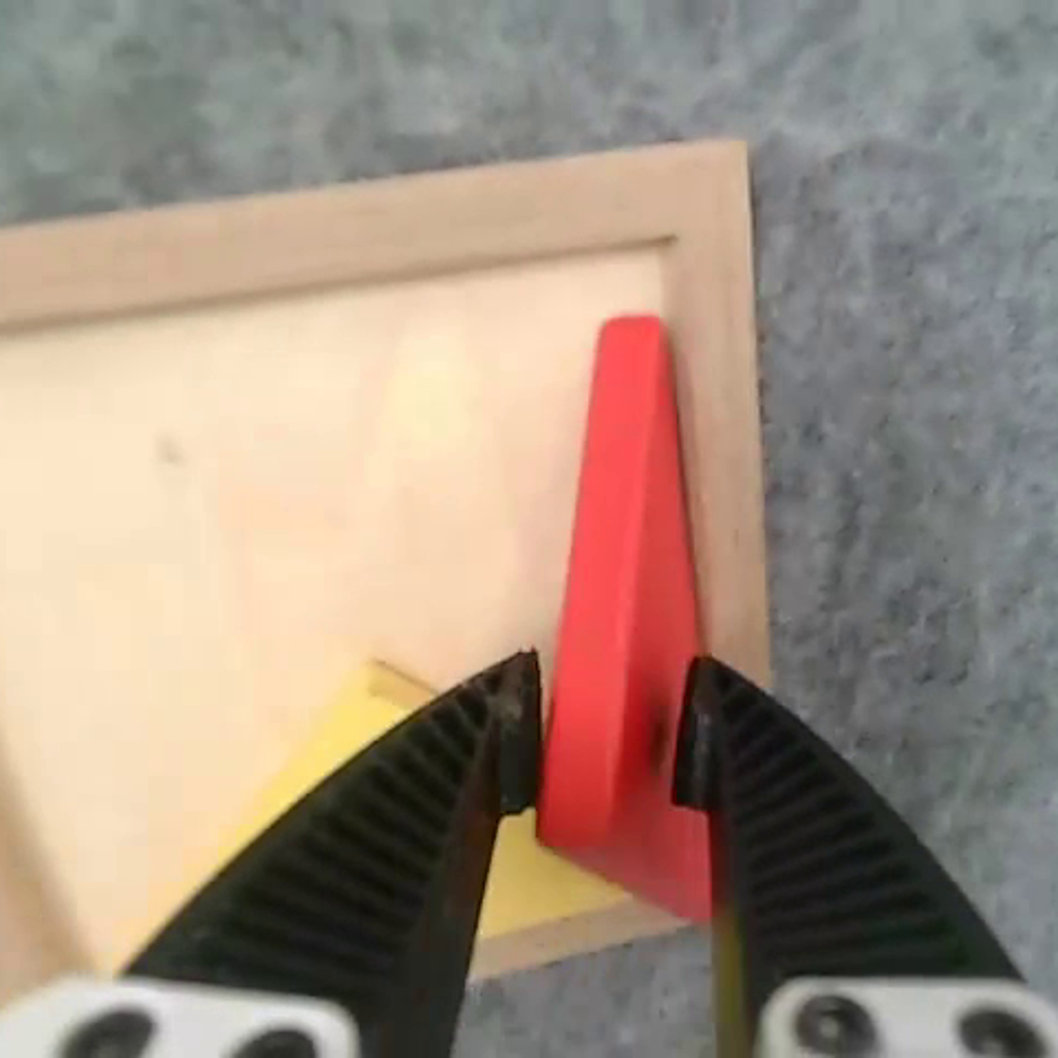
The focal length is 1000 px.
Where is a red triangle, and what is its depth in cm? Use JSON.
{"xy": [629, 638], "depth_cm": 12.0}
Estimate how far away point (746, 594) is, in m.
0.15
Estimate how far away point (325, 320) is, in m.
0.13
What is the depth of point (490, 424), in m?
0.14
